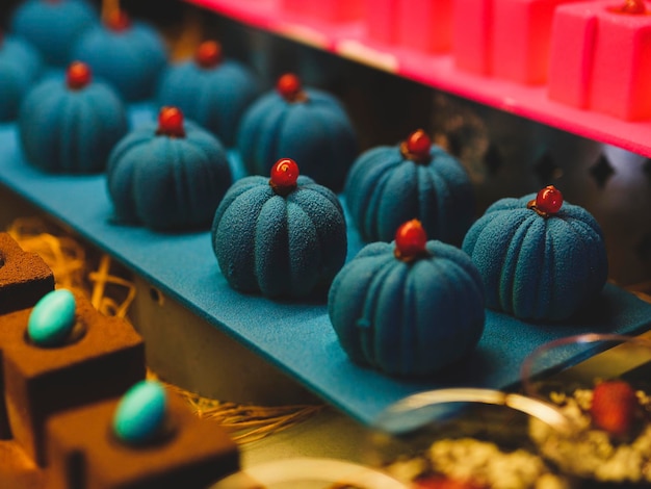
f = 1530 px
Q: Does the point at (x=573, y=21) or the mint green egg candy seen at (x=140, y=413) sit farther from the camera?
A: point at (x=573, y=21)
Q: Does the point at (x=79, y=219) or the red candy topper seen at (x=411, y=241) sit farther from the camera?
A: point at (x=79, y=219)
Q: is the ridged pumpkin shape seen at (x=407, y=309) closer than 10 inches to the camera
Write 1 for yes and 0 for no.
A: 0
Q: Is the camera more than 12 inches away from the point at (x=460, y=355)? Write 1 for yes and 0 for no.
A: 1
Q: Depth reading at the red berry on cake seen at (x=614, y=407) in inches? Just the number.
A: 22.2
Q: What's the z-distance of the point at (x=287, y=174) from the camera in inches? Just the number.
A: 25.7
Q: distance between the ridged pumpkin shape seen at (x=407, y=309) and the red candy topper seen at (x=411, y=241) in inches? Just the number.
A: 1.0
